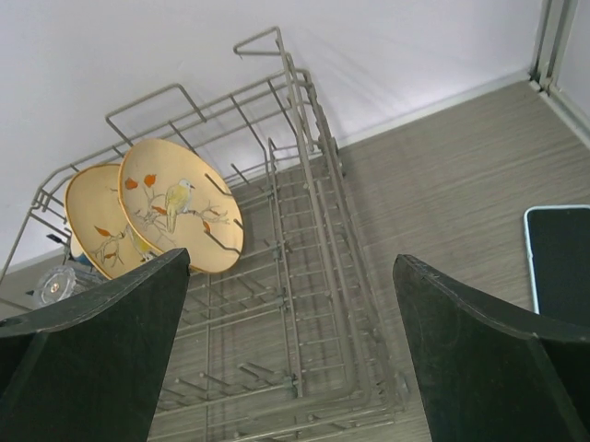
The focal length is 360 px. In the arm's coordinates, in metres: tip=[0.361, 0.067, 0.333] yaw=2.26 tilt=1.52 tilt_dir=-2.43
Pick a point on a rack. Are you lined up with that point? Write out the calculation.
Rack: pixel (279, 358)
Spot straight below the gripper: (404, 401)
Gap right in the image ≈ -0.145 m
Gap up in the image ≈ 0.057 m
Image right, in the arm's axes = (cos(yaw), sin(yaw)) = (cos(2.26), sin(2.26)) = (-0.636, 0.772)
Image up, in the arm's axes = (-sin(yaw), cos(yaw)) = (-0.772, -0.636)
Move = gap right × image right + gap up × image up = -0.145 × (-0.636, 0.772) + 0.057 × (-0.772, -0.636) = (0.048, -0.148) m
Goal = tip + move = (0.361, 0.067) + (0.048, -0.148) = (0.409, -0.081) m
Distance to move = √(0.048² + (-0.148)²) = 0.156 m
Lined up (within 0.02 m)? 0.156 ≥ 0.02, so no
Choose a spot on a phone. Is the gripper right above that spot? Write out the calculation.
Phone: pixel (556, 229)
Spot straight below the gripper: (404, 401)
Gap right in the image ≈ 0.201 m
Gap up in the image ≈ 0.166 m
Image right, in the arm's axes = (cos(yaw), sin(yaw)) = (cos(2.26), sin(2.26)) = (-0.636, 0.772)
Image up, in the arm's axes = (-sin(yaw), cos(yaw)) = (-0.772, -0.636)
Move = gap right × image right + gap up × image up = 0.201 × (-0.636, 0.772) + 0.166 × (-0.772, -0.636) = (-0.256, 0.050) m
Goal = tip + move = (0.361, 0.067) + (-0.256, 0.050) = (0.105, 0.117) m
Distance to move = √((-0.256)² + 0.050²) = 0.261 m
Lined up (within 0.02 m)? 0.261 ≥ 0.02, so no
